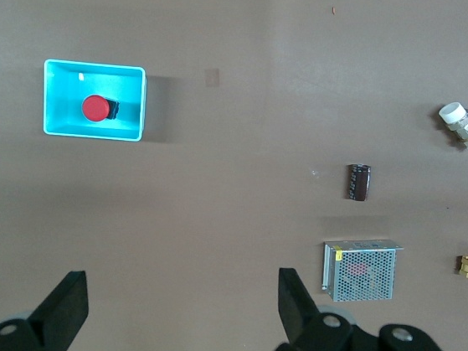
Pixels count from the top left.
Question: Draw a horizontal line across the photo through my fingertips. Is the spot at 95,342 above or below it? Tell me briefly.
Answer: In the photo, the spot at 95,342 is below the fingertips.

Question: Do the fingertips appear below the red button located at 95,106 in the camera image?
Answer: Yes.

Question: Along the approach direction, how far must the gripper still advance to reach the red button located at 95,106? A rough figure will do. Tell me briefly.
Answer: 0.31 m forward.

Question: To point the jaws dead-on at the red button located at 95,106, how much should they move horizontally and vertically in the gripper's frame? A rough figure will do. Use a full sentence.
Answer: The move is 0.15 m to the left and 0.10 m up.

